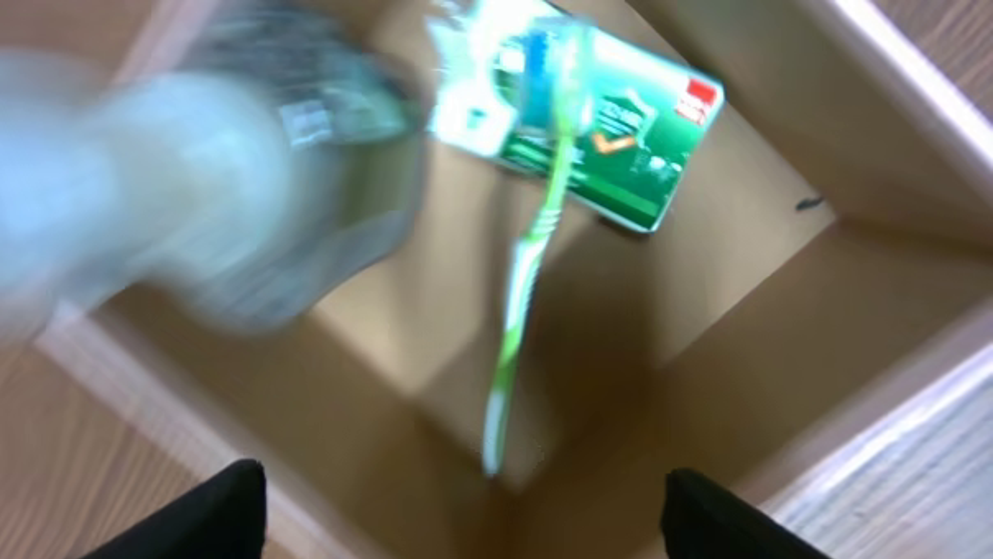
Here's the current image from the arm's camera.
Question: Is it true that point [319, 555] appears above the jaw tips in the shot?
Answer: nope

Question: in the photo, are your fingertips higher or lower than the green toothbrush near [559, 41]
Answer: lower

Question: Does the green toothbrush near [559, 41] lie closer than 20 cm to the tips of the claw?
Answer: yep

